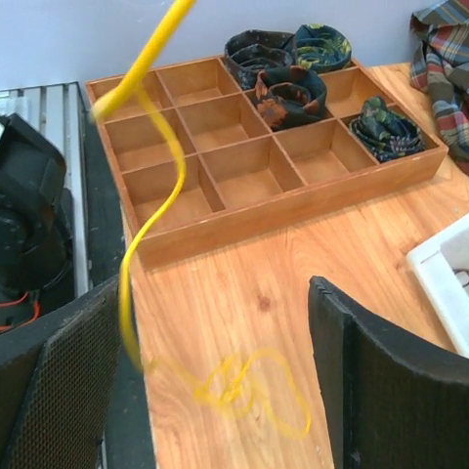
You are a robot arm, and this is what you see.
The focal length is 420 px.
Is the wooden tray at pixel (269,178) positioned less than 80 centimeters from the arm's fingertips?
Yep
